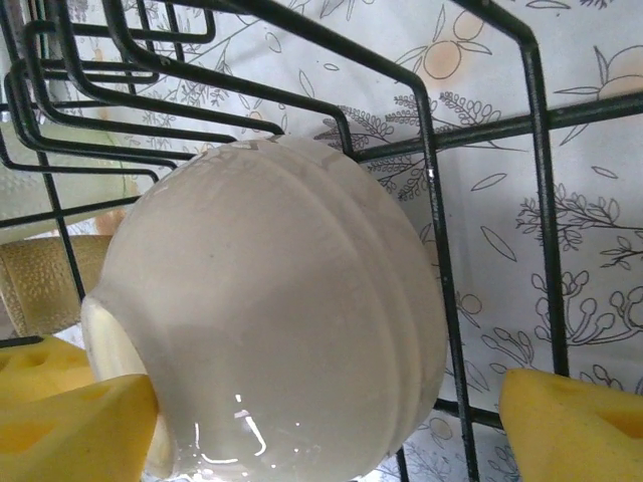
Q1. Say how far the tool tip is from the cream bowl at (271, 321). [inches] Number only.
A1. 1.0

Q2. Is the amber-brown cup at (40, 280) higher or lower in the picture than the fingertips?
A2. higher

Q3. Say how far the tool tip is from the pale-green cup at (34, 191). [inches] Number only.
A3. 9.4

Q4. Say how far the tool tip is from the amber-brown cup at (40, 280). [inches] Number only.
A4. 10.0

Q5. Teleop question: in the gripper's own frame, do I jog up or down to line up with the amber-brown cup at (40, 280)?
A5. down

